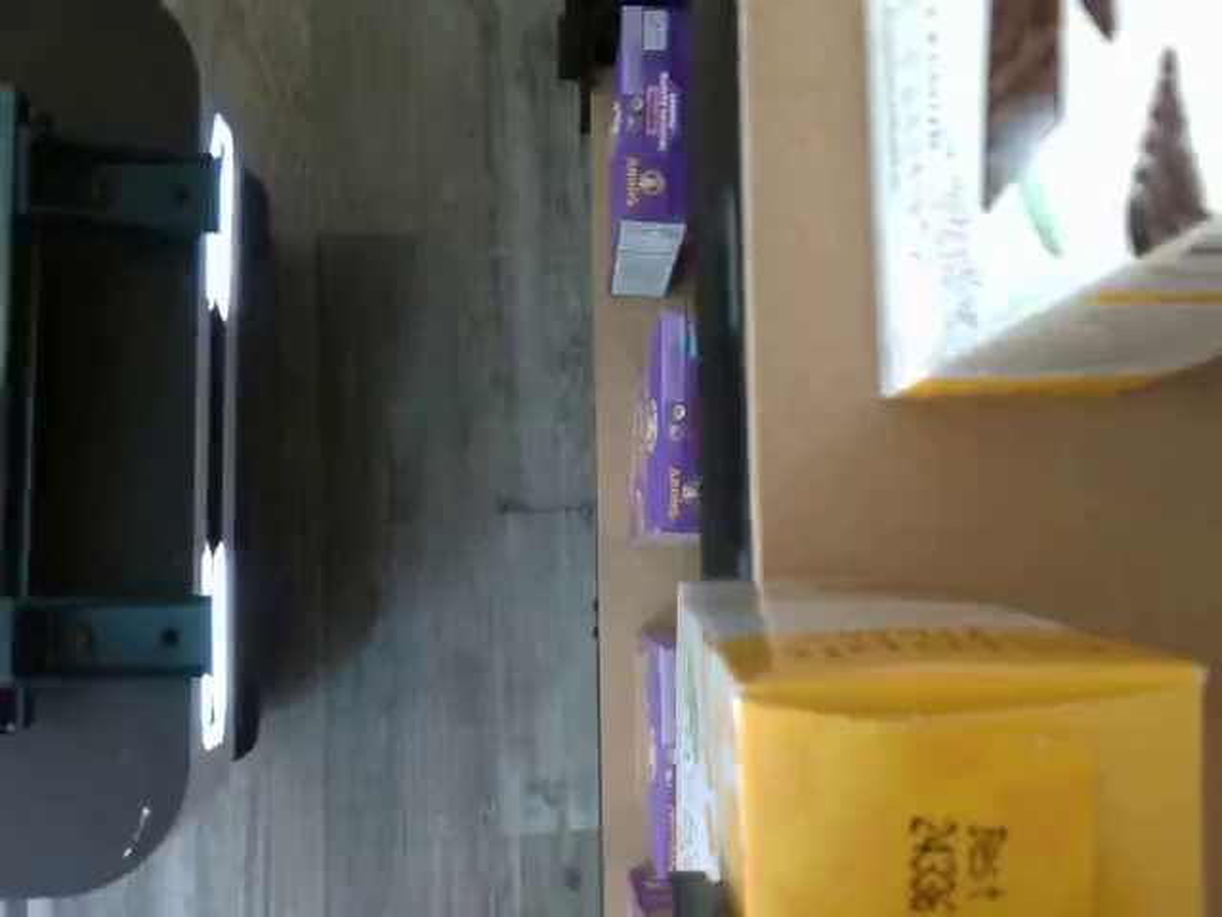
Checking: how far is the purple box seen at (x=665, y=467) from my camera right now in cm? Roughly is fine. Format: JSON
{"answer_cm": 72}

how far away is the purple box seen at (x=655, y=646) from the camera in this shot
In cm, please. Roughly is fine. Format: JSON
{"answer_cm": 75}

